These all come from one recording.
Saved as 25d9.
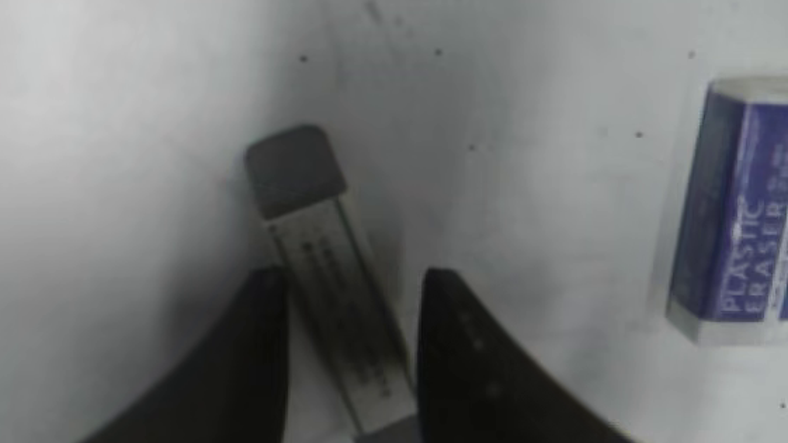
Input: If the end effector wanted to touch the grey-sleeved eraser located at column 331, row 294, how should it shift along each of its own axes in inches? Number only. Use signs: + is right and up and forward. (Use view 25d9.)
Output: [-0.2, +0.1, +0.3]
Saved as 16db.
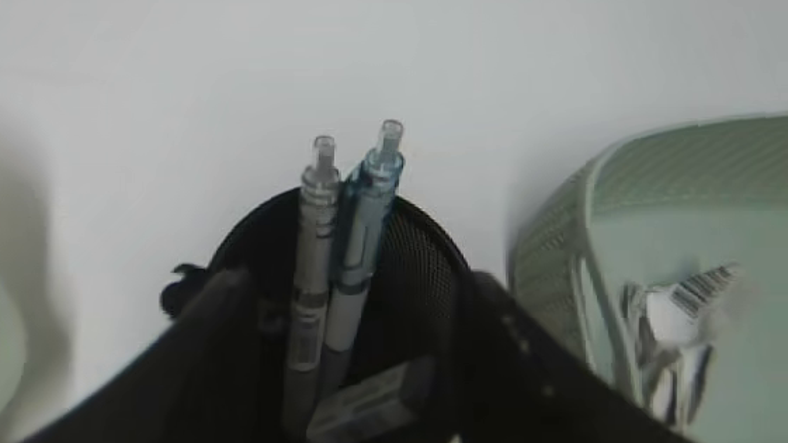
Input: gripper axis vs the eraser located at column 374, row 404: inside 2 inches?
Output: No
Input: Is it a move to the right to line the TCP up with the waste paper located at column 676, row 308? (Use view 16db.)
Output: Yes
